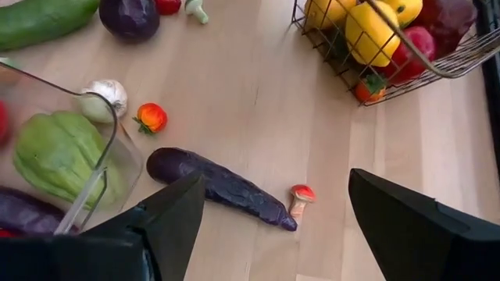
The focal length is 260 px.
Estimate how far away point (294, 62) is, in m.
0.344
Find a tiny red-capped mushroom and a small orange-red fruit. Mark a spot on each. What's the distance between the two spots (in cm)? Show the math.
Tiny red-capped mushroom: at (298, 198), depth: about 27.1 cm
Small orange-red fruit: at (152, 117), depth: about 26.9 cm
Difference in the image plane: about 17.7 cm
Depth difference = 27.1 - 26.9 = 0.2 cm
Distance = sqrt(difference in the image plane^2 + depth difference^2) = sqrt(17.7^2 + 0.2^2) = 17.7 cm
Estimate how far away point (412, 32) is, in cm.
29.0
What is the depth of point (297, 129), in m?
0.311
